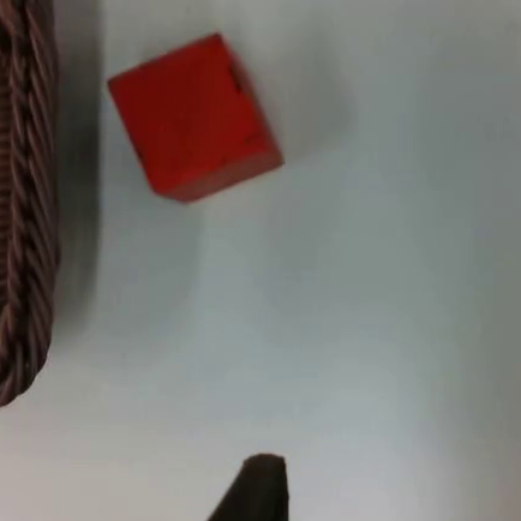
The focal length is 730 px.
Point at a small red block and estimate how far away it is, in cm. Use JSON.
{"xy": [193, 118], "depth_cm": 27.8}
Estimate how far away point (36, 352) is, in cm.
28.2
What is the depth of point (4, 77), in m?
0.326
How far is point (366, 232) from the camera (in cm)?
32.1
